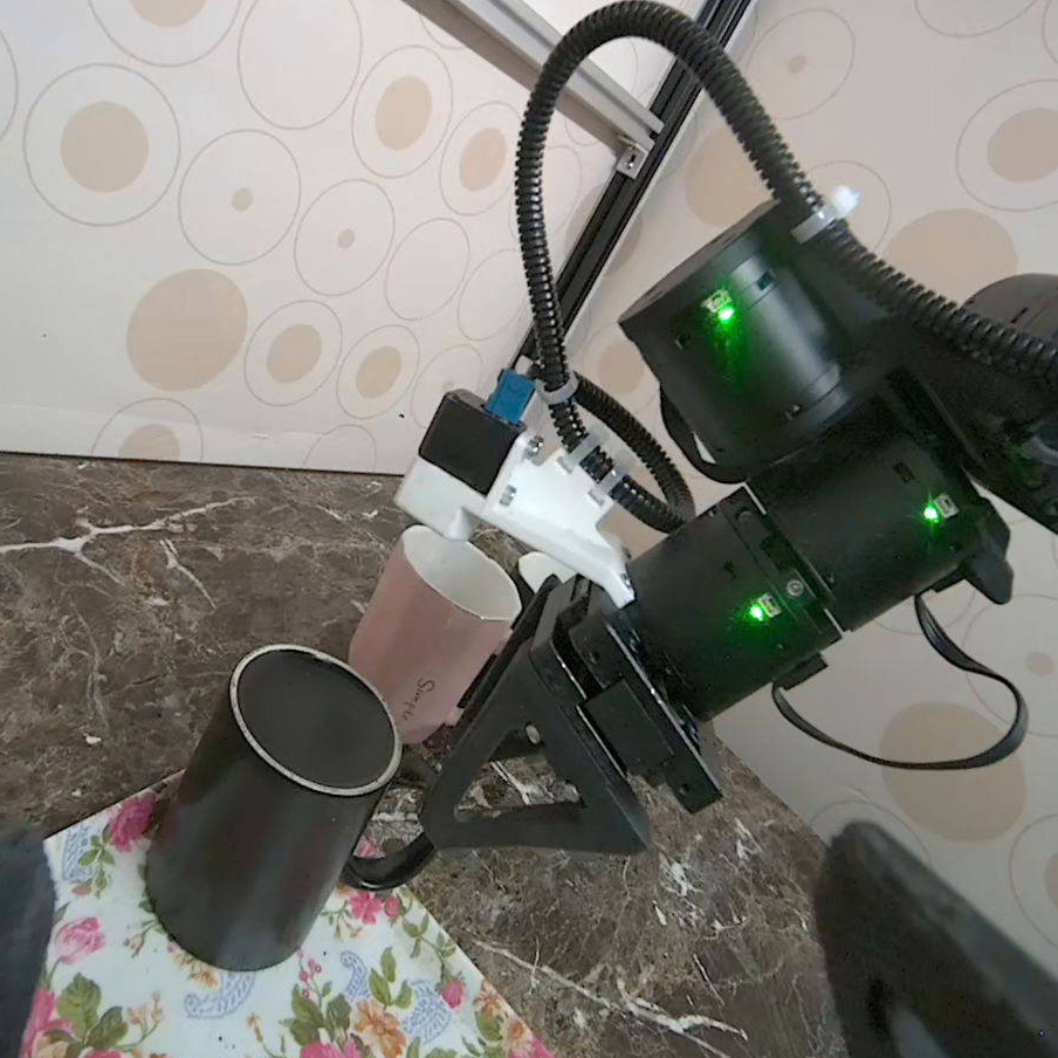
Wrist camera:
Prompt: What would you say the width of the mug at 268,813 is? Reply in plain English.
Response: The mug at 268,813 has a width of 7.5 cm.

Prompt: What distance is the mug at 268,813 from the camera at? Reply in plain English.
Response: Relative to the camera, the mug at 268,813 sits at a depth of 30.4 cm.

